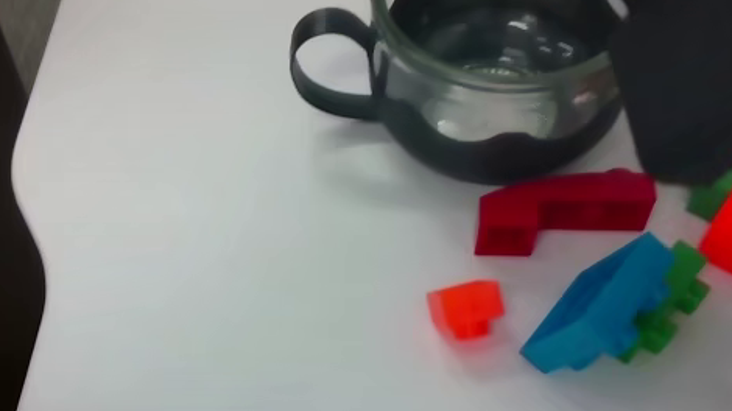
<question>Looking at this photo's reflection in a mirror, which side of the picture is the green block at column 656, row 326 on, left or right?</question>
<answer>left</answer>
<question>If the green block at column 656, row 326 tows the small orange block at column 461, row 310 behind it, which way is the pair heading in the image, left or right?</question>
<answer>right</answer>
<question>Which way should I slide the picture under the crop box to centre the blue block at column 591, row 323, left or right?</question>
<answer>left</answer>
